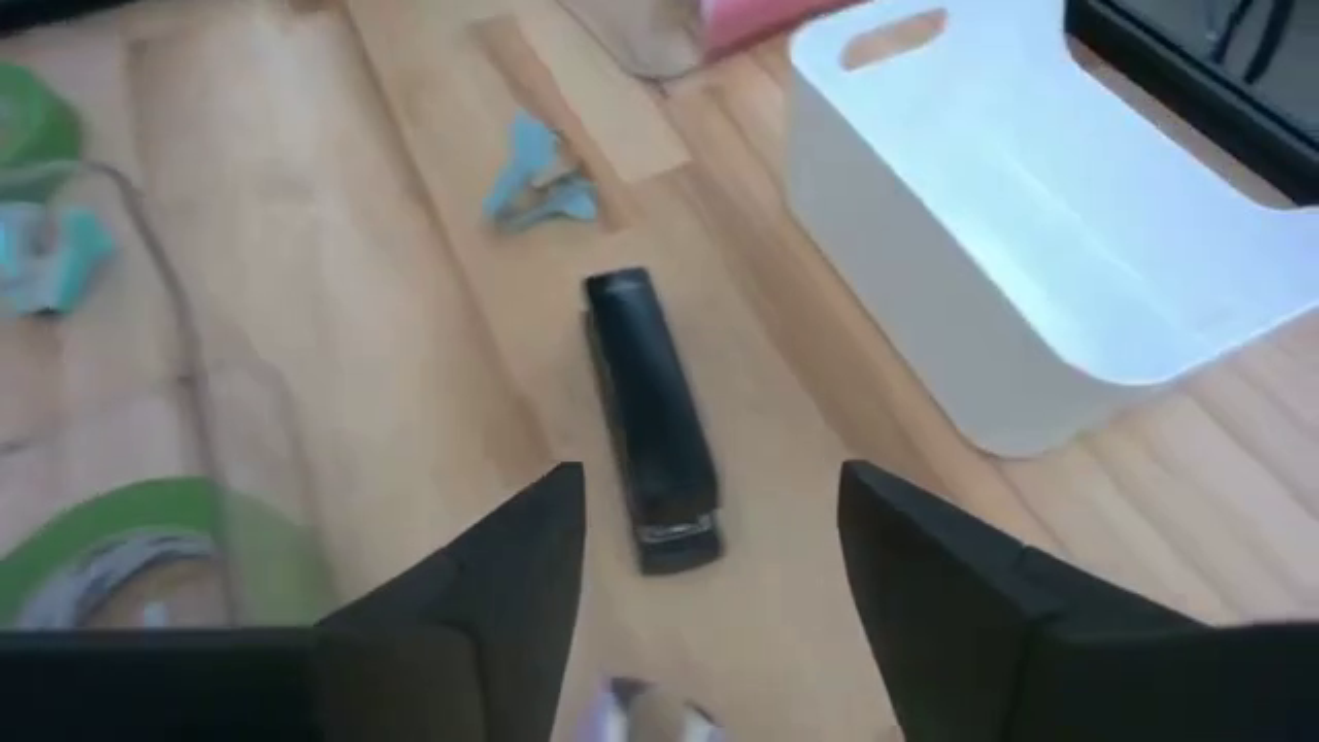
Query: How wide do my fingers need to spread to hold the black stapler seen at x=662, y=452 (mm)?
Result: 30 millimeters
Query: the depth at the black stapler seen at x=662, y=452 (mm)?
Result: 216 millimeters
Query: What length does the black stapler seen at x=662, y=452 have (mm)?
Result: 120 millimeters
